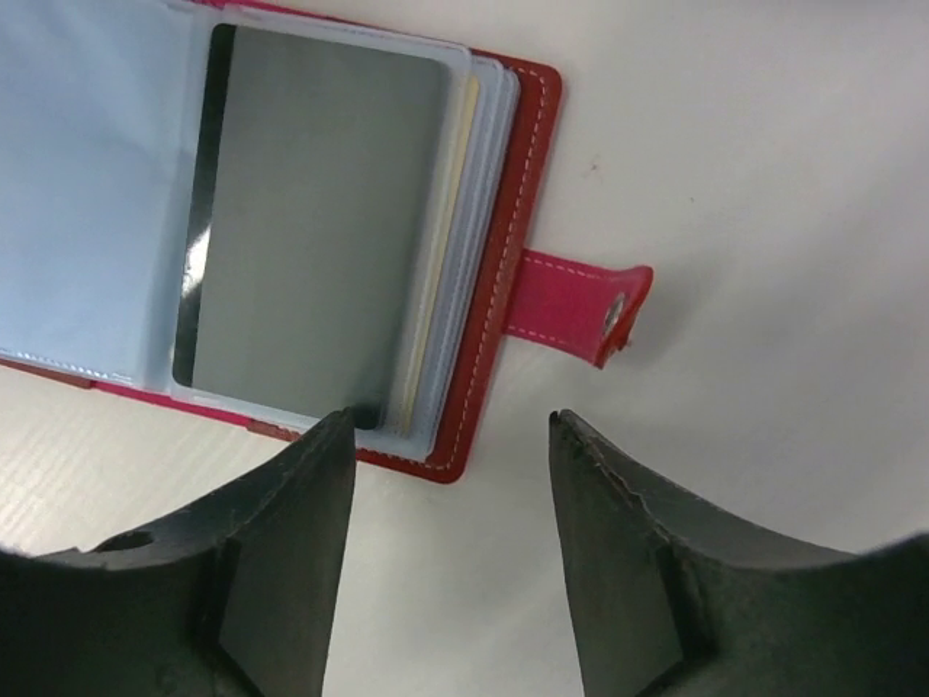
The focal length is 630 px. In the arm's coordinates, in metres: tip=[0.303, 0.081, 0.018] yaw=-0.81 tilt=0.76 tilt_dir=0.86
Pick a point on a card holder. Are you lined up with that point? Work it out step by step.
Card holder: pixel (60, 167)
Spot straight below the gripper: (453, 412)
Offset right in the image ≈ -0.103 m
Offset up in the image ≈ 0.062 m
Image right, in the arm's axes = (cos(yaw), sin(yaw)) = (cos(-0.81), sin(-0.81)) = (0.689, -0.724)
Image up, in the arm's axes = (-sin(yaw), cos(yaw)) = (0.724, 0.689)
Move = offset right × image right + offset up × image up = -0.103 × (0.689, -0.724) + 0.062 × (0.724, 0.689) = (-0.026, 0.117) m
Target = tip + move = (0.303, 0.081) + (-0.026, 0.117) = (0.277, 0.198) m
Distance to move = √((-0.026)² + 0.117²) = 0.120 m
Lined up (within 0.02 m)? 0.120 ≥ 0.02, so no
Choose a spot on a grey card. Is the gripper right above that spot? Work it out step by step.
Grey card: pixel (312, 196)
Spot straight below the gripper: (453, 412)
Offset right in the image ≈ -0.035 m
Offset up in the image ≈ 0.054 m
Image right, in the arm's axes = (cos(yaw), sin(yaw)) = (cos(-0.81), sin(-0.81)) = (0.689, -0.724)
Image up, in the arm's axes = (-sin(yaw), cos(yaw)) = (0.724, 0.689)
Move = offset right × image right + offset up × image up = -0.035 × (0.689, -0.724) + 0.054 × (0.724, 0.689) = (0.015, 0.063) m
Target = tip + move = (0.303, 0.081) + (0.015, 0.063) = (0.318, 0.144) m
Distance to move = √(0.015² + 0.063²) = 0.065 m
Lined up (within 0.02 m)? 0.065 ≥ 0.02, so no
